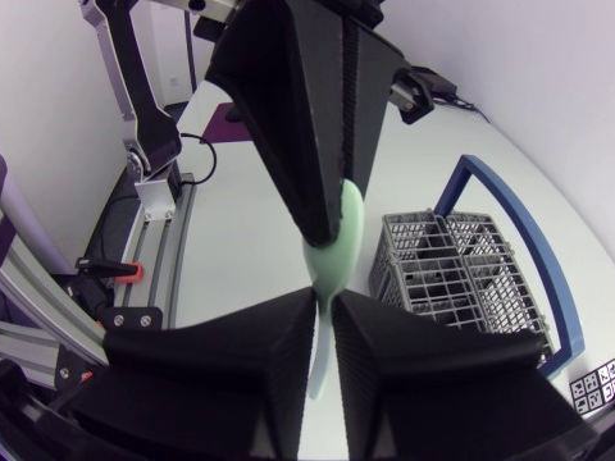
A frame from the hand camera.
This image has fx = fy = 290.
Using depth, how far is pixel (x=431, y=28) from pixel (x=433, y=115)? (Unit: centimetres) No need to be exact. Reply in plain English.
The distance of pixel (x=431, y=28) from pixel (x=433, y=115) is about 61 cm.
In this picture, how far from the camera is the green utensil? (Unit: centimetres) No need to be exact. Reply in plain English.
In this image, the depth of the green utensil is roughly 9 cm.
Give me the depth of pixel (x=441, y=229). (Unit: centimetres) No need to be exact. Reply in plain English.
Looking through the camera, pixel (x=441, y=229) is about 30 cm away.
